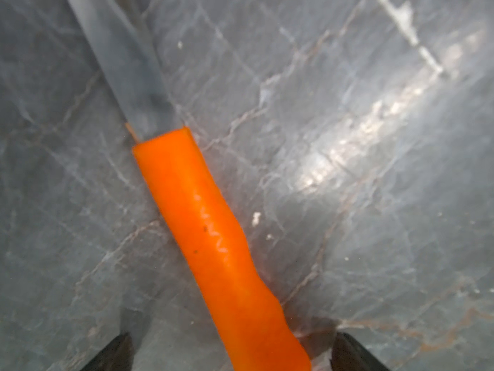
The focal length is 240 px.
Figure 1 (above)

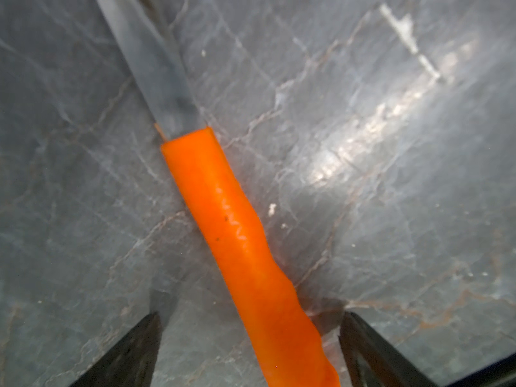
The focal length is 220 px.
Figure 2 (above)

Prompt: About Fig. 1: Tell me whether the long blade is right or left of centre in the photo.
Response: left

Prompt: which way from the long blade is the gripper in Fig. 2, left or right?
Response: right

